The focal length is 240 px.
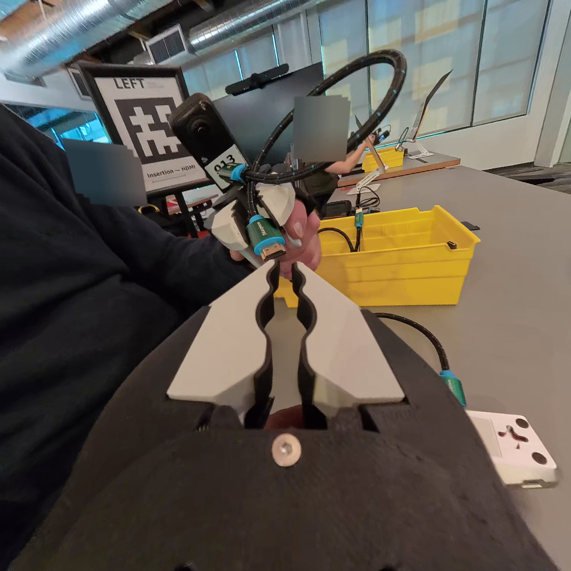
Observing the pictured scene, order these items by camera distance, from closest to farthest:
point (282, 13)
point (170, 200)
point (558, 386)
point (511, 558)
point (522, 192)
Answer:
1. point (511, 558)
2. point (558, 386)
3. point (522, 192)
4. point (170, 200)
5. point (282, 13)

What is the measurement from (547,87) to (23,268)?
19.266ft

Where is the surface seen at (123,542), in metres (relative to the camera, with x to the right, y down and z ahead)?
(-0.026, 0.041, 0.038)

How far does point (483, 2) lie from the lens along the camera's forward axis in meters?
3.233

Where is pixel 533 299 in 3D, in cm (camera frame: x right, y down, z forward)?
(34.1, 2.0, 33.0)

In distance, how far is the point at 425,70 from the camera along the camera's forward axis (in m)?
3.682

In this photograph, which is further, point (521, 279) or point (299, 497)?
point (521, 279)

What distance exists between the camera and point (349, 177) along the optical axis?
178.4 centimetres

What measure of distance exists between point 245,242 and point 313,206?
0.102m

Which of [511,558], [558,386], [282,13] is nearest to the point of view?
[511,558]

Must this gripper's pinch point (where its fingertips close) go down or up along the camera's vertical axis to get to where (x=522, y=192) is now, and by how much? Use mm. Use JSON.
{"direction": "up", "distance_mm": 282}

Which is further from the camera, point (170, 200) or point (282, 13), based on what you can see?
point (282, 13)

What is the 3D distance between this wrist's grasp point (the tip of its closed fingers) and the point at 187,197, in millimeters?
4766

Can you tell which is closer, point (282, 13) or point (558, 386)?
point (558, 386)

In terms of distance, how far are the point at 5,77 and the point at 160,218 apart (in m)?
4.094

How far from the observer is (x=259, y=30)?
12.606 feet

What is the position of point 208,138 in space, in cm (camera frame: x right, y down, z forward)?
(-7.3, -14.1, 22.9)

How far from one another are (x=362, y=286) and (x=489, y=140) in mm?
5269

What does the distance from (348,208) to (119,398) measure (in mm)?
884

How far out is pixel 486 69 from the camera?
3533mm

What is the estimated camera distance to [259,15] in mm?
3300

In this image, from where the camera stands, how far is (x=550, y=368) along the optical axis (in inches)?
9.49

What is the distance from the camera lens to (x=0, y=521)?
0.212 meters

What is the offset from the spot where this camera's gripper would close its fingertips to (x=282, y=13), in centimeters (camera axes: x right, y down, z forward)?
(-4.3, -373.0, 314.6)

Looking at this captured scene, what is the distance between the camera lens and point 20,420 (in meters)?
0.207

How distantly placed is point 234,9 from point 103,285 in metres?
4.900

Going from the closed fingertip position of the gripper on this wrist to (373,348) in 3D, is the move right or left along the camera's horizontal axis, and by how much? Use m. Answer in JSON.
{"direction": "right", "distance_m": 0.028}
